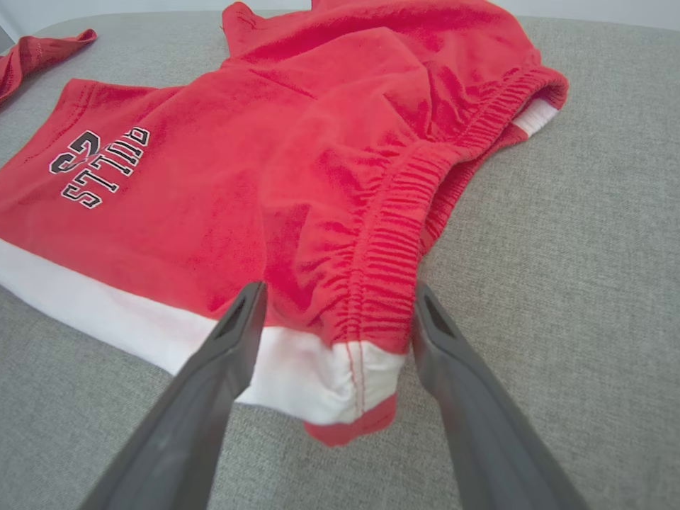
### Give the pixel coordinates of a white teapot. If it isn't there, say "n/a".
n/a

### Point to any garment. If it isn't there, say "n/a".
(291, 162)

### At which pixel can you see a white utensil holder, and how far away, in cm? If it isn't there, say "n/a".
n/a

